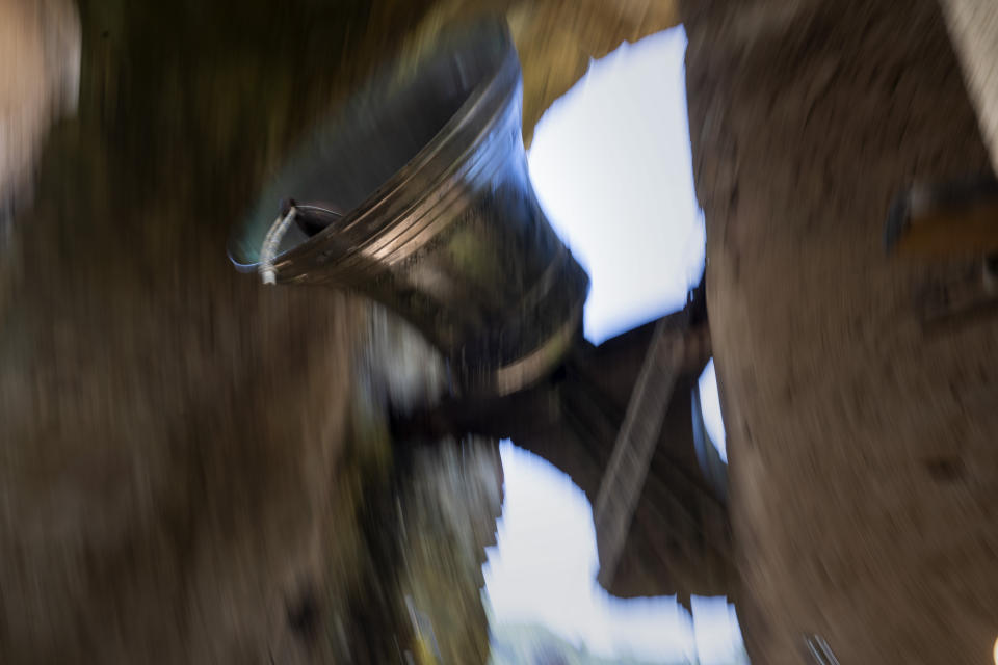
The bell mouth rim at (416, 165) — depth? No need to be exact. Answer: The bell mouth rim at (416, 165) sits about 208 cm away.
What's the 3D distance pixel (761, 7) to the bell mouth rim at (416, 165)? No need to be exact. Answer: I get 68 cm.
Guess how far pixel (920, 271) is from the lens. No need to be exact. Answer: The camera is 160 cm from pixel (920, 271).
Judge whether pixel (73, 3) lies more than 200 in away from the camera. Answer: no
